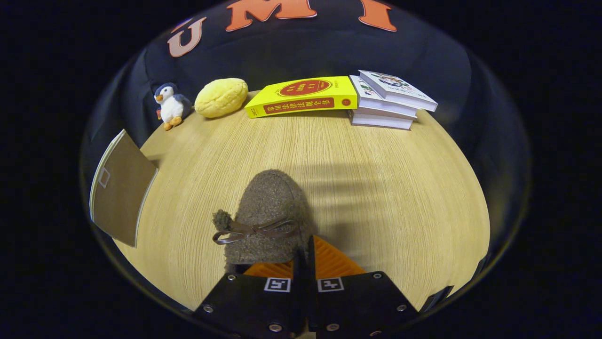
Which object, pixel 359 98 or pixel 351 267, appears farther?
pixel 359 98

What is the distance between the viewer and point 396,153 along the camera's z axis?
25.7 cm

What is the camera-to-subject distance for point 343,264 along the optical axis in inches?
3.59

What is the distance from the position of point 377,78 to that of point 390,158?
0.285 metres

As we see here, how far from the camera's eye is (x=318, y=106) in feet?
0.997

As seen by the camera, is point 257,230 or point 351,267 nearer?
point 351,267

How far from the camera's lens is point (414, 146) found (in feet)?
0.875

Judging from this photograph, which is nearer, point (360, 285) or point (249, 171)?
point (360, 285)

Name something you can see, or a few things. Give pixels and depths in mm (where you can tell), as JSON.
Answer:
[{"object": "yellow book", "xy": [303, 96], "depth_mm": 292}, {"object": "brown fuzzy shoe", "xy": [265, 212]}, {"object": "small penguin plush", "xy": [170, 106]}, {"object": "yellow bun-shaped cushion", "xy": [221, 97], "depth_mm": 318}, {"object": "wooden table", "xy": [386, 197], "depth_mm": 208}]

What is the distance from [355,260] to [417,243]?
0.100m

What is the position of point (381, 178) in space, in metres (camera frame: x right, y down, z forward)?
(0.122, 0.004, 0.229)

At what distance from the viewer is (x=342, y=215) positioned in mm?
199

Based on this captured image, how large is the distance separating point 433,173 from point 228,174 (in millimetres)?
388

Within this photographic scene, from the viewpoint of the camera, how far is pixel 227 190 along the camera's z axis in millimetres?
232

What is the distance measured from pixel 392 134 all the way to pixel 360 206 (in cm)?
20.5

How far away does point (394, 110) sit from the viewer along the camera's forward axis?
27.3 centimetres

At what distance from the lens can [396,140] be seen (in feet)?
0.908

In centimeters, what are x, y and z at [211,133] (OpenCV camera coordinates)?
(-24.2, -12.5, 33.3)
